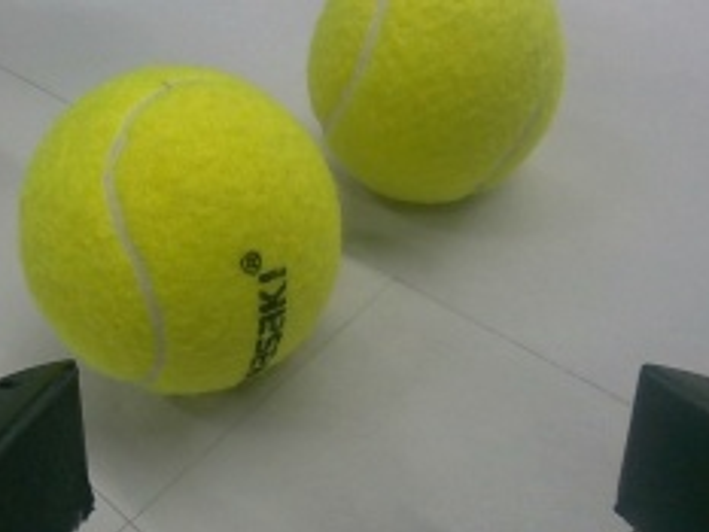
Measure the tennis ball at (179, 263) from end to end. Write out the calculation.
Real size ~ 6.0 cm
Opposite edges: (179, 68), (179, 390)
Apparent size = 390 - 68 = 322 px
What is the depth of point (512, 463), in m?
0.143
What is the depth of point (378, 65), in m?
0.154
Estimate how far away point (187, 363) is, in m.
0.125
